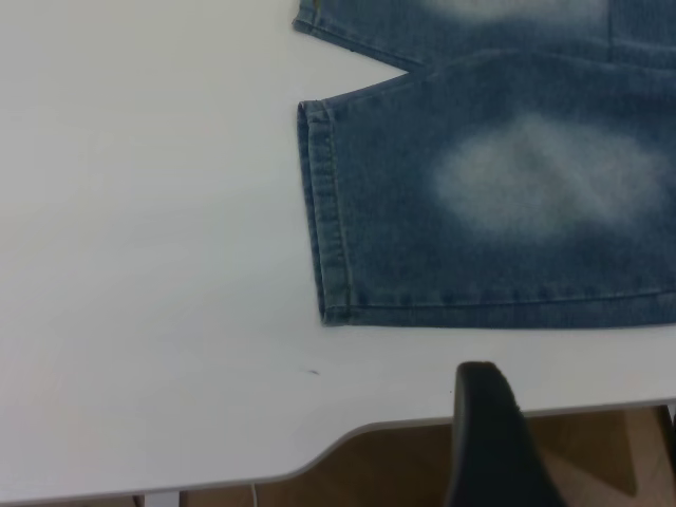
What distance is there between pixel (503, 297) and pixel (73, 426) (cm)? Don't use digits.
Twenty-seven centimetres
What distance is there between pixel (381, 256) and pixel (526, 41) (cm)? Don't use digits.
Twenty-one centimetres
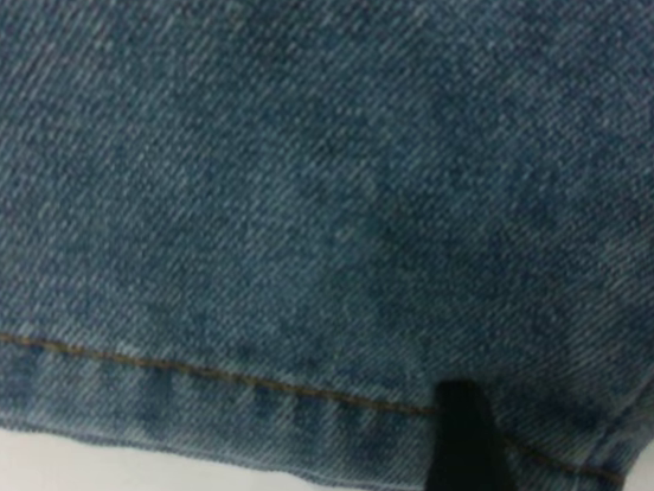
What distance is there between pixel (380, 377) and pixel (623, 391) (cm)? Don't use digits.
Four centimetres
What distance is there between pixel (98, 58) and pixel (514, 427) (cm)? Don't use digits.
Nine centimetres
